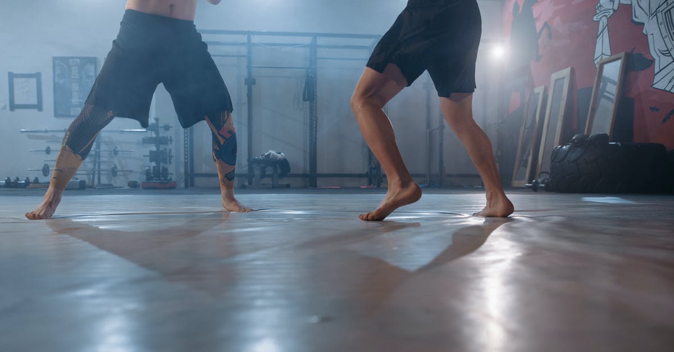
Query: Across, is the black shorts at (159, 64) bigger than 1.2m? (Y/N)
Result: N
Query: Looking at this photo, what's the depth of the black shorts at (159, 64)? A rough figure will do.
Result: 2.1m
